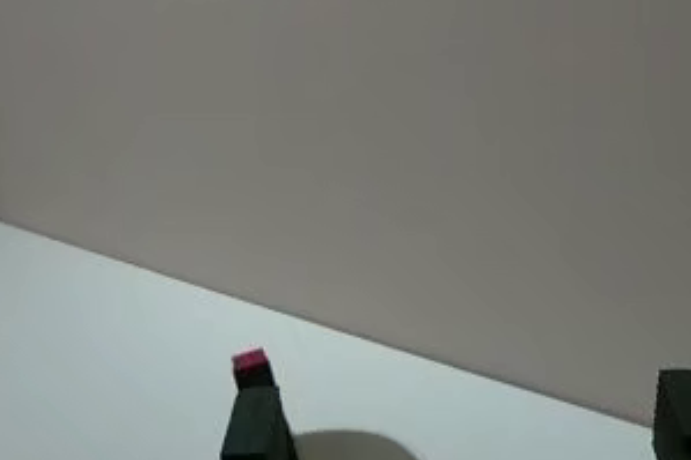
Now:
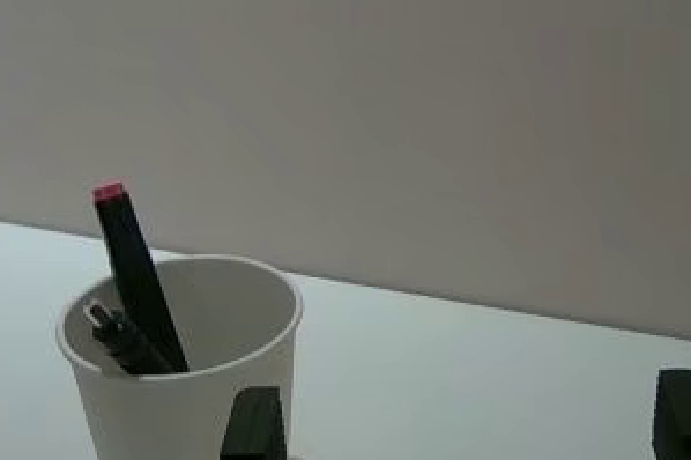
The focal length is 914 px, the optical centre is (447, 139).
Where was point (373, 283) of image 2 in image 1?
[617, 412]
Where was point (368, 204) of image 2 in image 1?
[608, 326]
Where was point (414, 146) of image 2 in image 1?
[655, 266]
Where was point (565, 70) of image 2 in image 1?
out of view
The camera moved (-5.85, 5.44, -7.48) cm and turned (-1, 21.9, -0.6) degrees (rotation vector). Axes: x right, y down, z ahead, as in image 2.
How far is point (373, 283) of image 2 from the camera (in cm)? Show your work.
Same point in image 1: (617, 412)
Lens distortion: small
With the camera's turn undone = (617, 412) rotated by (1, -21.9, 0.6) degrees = (261, 395)
Disparity in x = 261 - 373 = -112 px
Pixels from centre = 261 - 447 = -186 px
Depth = (focal length * move right - pixels from centre * move ahead) / disparity = (914 * (-5.85) - (-186) * (-7.48)) / (-112) = (-5346.9 - 1391.28) / (-112) = -6738.18 / (-112) = 60.2 cm
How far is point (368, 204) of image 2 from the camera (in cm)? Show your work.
Same point in image 1: (608, 326)
Lens distortion: small
With the camera's turn undone = (608, 326) rotated by (1, -21.9, 0.6) degrees = (252, 310)
Disparity in x = 252 - 368 = -116 px
Pixels from centre = 252 - 447 = -195 px
Depth = (focal length * move right - pixels from centre * move ahead) / disparity = (914 * (-5.85) - (-195) * (-7.48)) / (-116) = (-5346.9 - 1458.6) / (-116) = -6805.5 / (-116) = 58.7 cm
